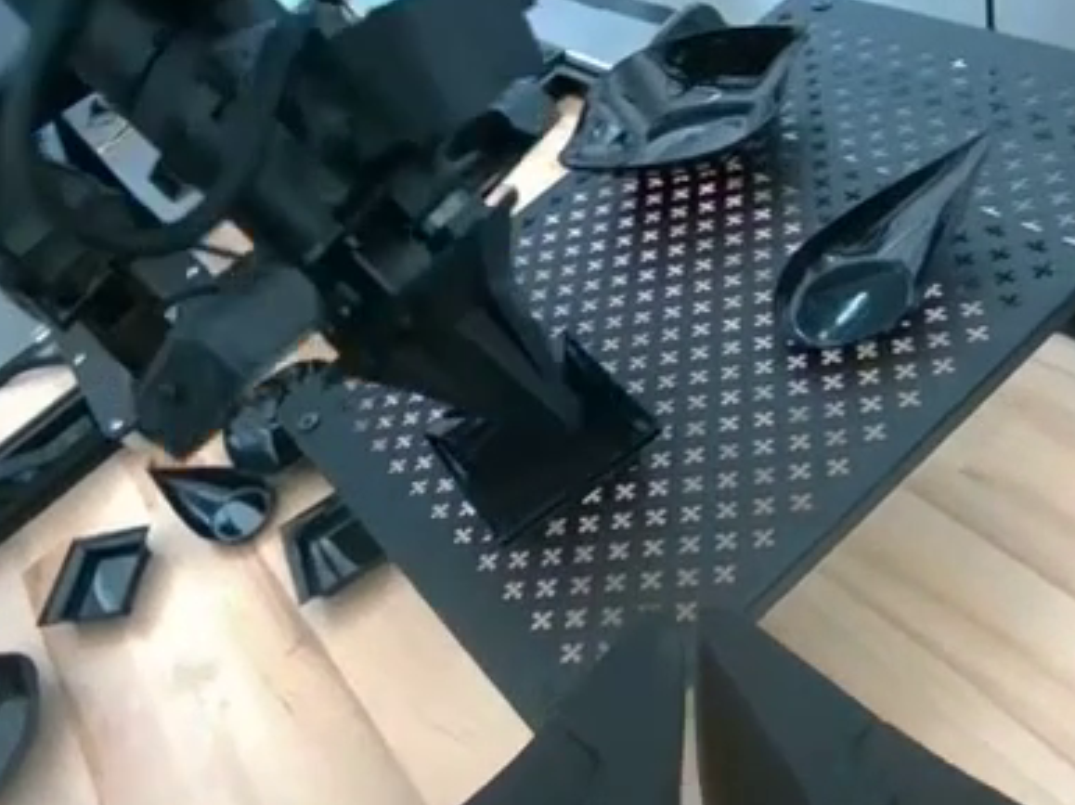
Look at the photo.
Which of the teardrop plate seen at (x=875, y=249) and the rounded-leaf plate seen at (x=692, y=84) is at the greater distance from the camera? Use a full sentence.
Of the teardrop plate seen at (x=875, y=249) and the rounded-leaf plate seen at (x=692, y=84), the one sitting further away is the rounded-leaf plate.
